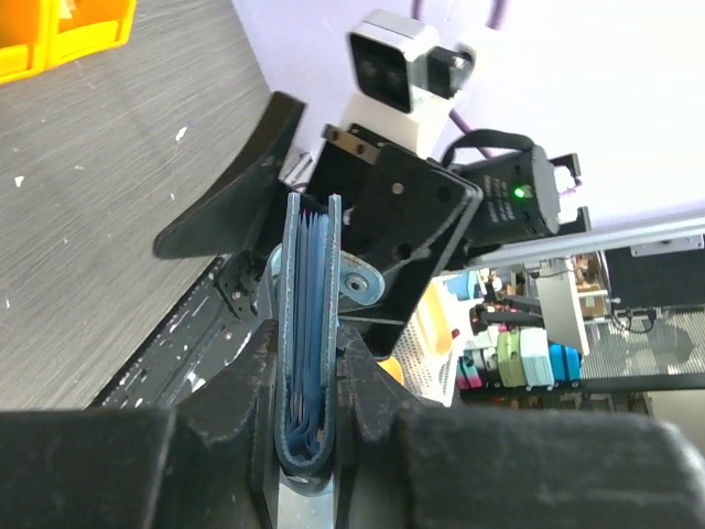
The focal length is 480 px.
Q1. What depth would a depth sensor at the camera report for the card holder located at column 307, row 287 (mm)? Use a full sentence.
A1. From the lens, the card holder located at column 307, row 287 is about 119 mm away.

Q2. Need depth of the spot at pixel column 144, row 27 from the camera. (in mm) Use a full sentence.
A2. Relative to the camera, the spot at pixel column 144, row 27 sits at a depth of 555 mm.

Q3. Find the distance between the spot at pixel column 685, row 279 and the camera. (in mm) Use a full sentence.
A3. The camera sees the spot at pixel column 685, row 279 at a depth of 954 mm.

Q4. Depth check: which is nearer the camera, the spot at pixel column 398, row 129 or the spot at pixel column 549, row 126? Use a full sentence.
A4. In the comparison between the spot at pixel column 398, row 129 and the spot at pixel column 549, row 126, the closer to the camera is the spot at pixel column 398, row 129.

